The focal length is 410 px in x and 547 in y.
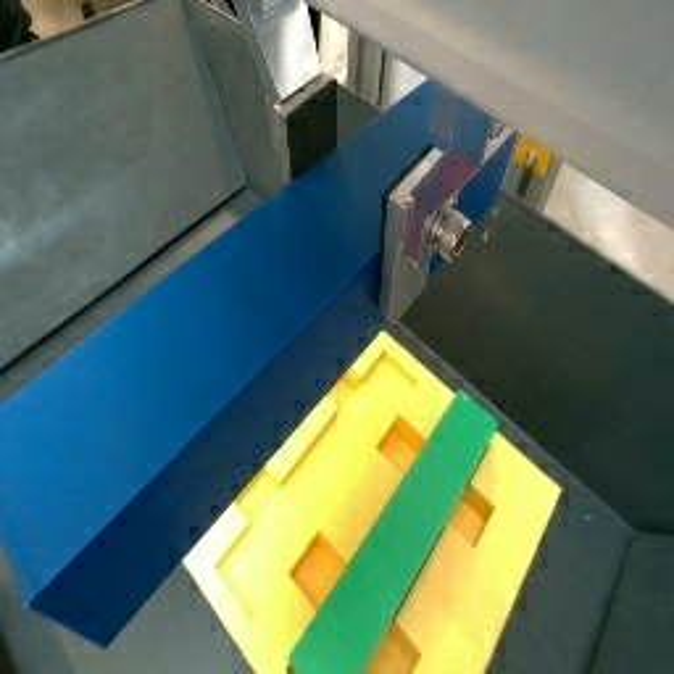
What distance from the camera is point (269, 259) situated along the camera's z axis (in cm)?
13.0

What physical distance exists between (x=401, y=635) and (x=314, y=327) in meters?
0.231

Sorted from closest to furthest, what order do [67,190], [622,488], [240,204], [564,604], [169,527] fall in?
[169,527] < [564,604] < [622,488] < [67,190] < [240,204]

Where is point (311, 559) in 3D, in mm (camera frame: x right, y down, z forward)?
(-14, 130, 318)

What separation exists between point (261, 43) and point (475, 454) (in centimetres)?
26.5

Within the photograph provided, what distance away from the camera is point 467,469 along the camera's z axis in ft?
1.005

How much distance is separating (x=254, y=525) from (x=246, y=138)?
390 mm

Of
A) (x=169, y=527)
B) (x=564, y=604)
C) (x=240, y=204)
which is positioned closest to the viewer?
(x=169, y=527)

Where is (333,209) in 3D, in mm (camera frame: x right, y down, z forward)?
(1, -33, 142)

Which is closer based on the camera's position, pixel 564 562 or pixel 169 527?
pixel 169 527

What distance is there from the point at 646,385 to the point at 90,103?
1.969 ft

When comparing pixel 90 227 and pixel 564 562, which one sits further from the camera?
pixel 90 227

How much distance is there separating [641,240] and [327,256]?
422 mm

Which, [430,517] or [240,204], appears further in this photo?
[240,204]

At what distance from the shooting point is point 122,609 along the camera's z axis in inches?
4.33

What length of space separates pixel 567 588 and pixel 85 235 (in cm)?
55.4

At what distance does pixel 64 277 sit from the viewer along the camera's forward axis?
1.481ft

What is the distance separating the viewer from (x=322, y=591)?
307 mm

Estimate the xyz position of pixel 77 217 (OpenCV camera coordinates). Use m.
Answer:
(-0.286, -0.102, 0.462)

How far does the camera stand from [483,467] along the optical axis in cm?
33.8

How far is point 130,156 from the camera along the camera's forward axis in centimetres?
49.4

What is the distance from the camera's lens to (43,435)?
3.85 inches

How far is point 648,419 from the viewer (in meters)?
0.332
